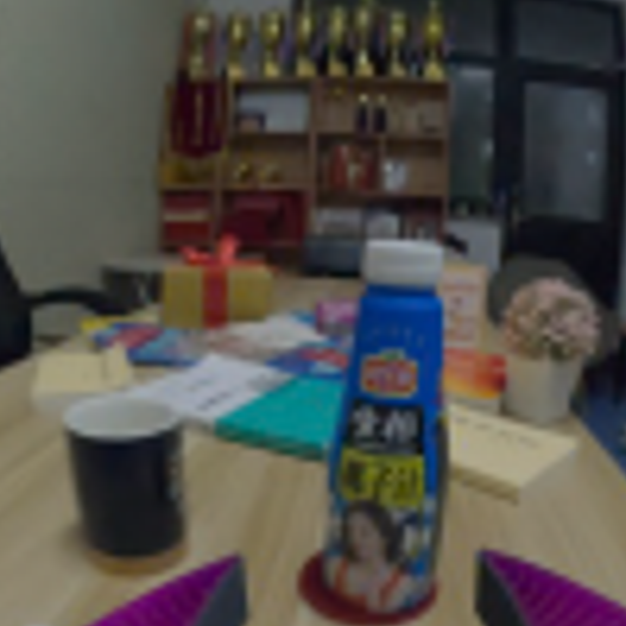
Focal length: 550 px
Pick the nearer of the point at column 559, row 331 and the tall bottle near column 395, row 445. The tall bottle near column 395, row 445 is in front.
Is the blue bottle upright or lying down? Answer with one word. Upright
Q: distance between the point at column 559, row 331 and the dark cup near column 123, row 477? Roughly 48 centimetres.
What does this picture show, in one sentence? It shows a gripper's view of a cluttered wooden table in an office-like room, with a blue bottle and a dark mug at the front.
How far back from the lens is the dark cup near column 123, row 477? About 31 centimetres from the camera.
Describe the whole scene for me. A light wooden table holds a dark mug, a blue bottle with a white cap, papers and booklets, a gift box with a red ribbon and a pot of pale pink flowers. Behind it, a shelf unit has a row of gold trophies along the top, and there is a dark-framed door to the right. Two purple gripper fingers show at the bottom edge.
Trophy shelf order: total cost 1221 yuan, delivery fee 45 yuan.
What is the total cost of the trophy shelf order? The total cost of the order is 1221 yuan.
